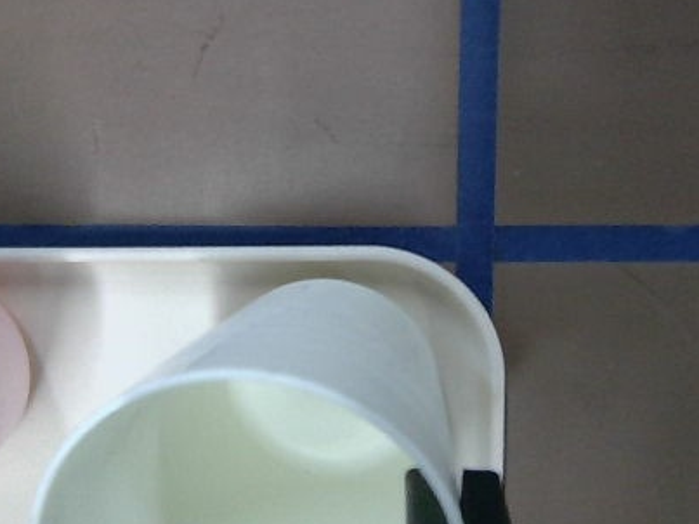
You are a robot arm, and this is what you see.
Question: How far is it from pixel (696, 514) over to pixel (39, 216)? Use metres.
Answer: Somewhere around 0.202 metres.

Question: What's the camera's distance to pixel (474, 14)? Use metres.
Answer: About 0.203 metres from the camera.

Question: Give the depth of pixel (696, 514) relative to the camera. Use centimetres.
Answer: About 22.6 centimetres.

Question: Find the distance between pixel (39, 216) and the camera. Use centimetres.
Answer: The depth is 22.4 centimetres.

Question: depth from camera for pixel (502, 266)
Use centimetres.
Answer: Its depth is about 21.6 centimetres.

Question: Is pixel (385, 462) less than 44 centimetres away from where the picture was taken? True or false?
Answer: True

